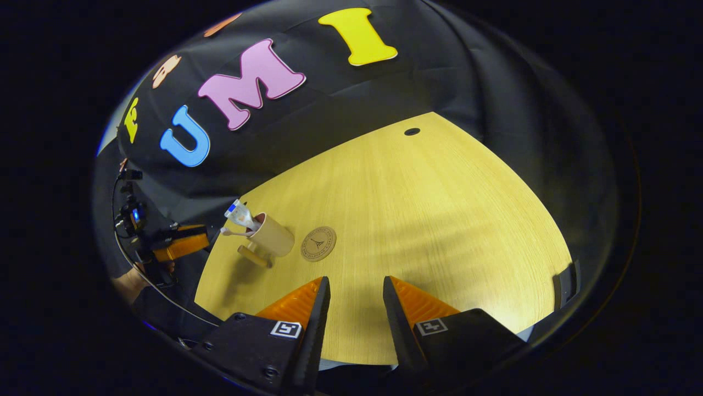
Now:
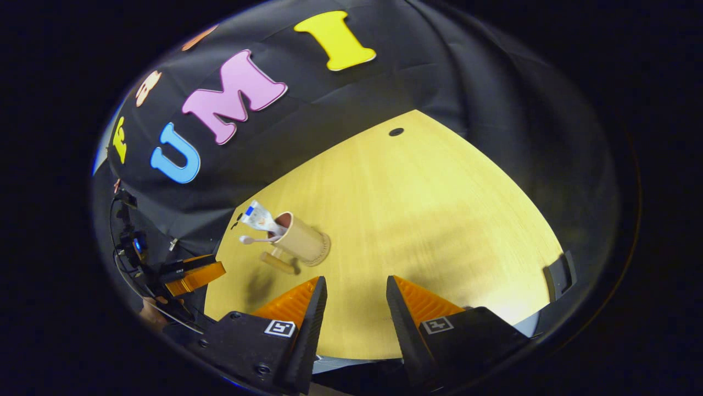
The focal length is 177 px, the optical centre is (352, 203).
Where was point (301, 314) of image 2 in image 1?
[306, 315]
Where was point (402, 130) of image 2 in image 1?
[418, 130]
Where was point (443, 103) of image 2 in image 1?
[461, 107]
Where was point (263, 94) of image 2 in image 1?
[281, 83]
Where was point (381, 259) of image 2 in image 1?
[390, 260]
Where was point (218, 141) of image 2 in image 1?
[231, 126]
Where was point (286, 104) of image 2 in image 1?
[304, 95]
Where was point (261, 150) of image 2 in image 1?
[273, 139]
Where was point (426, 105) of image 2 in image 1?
[444, 108]
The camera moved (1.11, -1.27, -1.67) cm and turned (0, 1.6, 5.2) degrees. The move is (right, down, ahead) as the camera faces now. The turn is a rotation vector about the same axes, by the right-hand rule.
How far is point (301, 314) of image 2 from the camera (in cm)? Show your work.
In image 1: (306, 315)
Lens distortion: too large to triangulate
Depth by eye ~ 8.3 cm
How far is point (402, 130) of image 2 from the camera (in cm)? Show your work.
In image 1: (418, 130)
Lens distortion: too large to triangulate
Depth by eye ~ 55.3 cm
